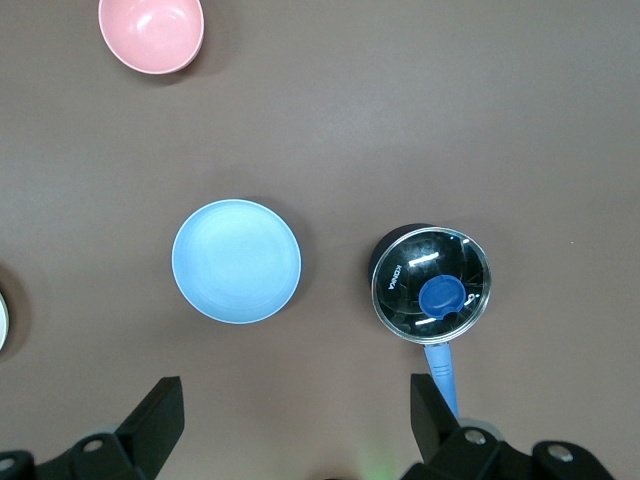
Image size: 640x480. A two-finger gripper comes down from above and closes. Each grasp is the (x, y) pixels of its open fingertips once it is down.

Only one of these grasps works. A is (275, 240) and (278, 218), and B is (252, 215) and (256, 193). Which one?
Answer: B

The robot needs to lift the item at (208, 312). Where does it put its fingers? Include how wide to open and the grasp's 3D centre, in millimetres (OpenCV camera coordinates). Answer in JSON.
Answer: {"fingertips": [[218, 189], [225, 218]], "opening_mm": 46, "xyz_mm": [-156, -58, 598]}

